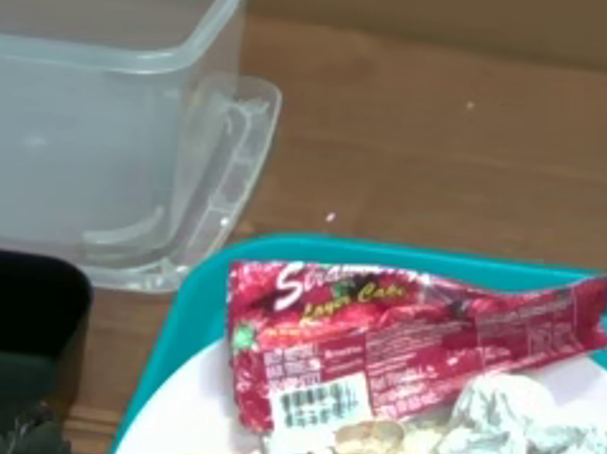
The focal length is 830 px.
From the camera, how far is pixel <384, 384> in centimeters? Number only. -> 29.1
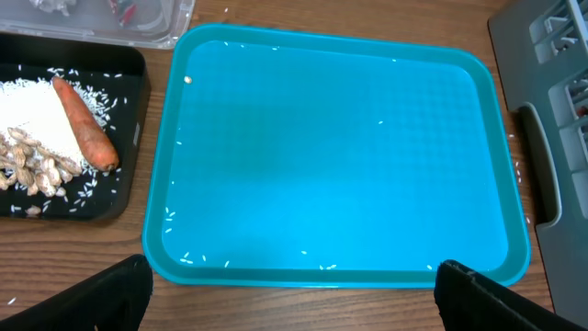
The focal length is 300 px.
From the camera, how far is pixel <39, 96> in centimeters? Number only. -> 32.4
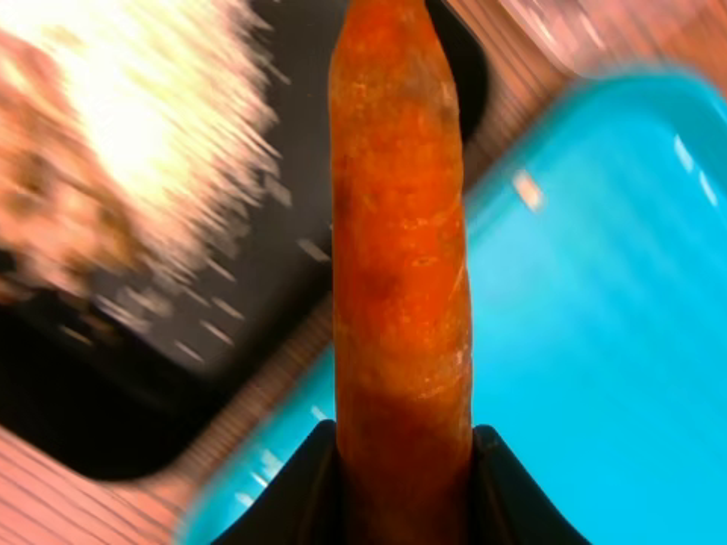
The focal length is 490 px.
From the camera, how far is pixel <106, 171> in centimeters? Number only. -> 17.6
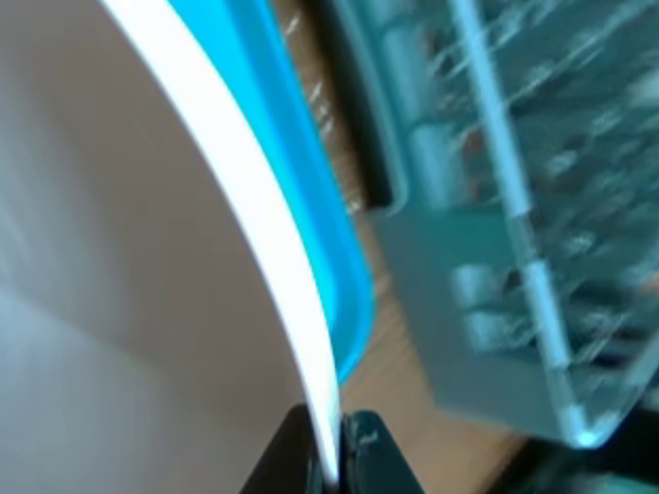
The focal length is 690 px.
From the camera, how far is pixel <397, 308> in centimeters? Number only. -> 44.2
